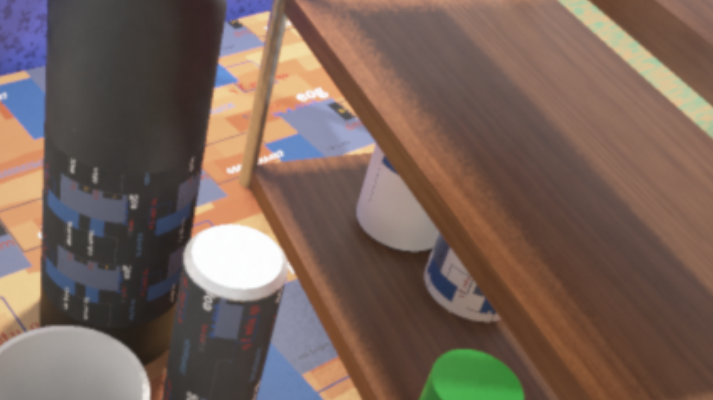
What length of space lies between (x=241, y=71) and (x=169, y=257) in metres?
0.359

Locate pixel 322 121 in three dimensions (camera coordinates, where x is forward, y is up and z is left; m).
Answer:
(0.832, 0.066, 0.030)

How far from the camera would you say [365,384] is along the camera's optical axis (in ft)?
1.975

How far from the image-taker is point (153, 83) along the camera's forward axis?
0.452 m

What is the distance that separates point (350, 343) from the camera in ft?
2.034

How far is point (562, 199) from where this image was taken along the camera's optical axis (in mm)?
523

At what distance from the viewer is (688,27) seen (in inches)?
13.82

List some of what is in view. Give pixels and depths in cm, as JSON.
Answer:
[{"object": "can", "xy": [221, 336], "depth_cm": 48.5}]

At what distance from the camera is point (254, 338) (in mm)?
494

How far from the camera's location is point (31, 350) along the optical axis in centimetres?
48.6

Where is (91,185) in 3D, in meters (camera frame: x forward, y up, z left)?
(0.488, 0.007, 0.135)

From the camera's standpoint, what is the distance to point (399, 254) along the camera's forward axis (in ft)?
2.284
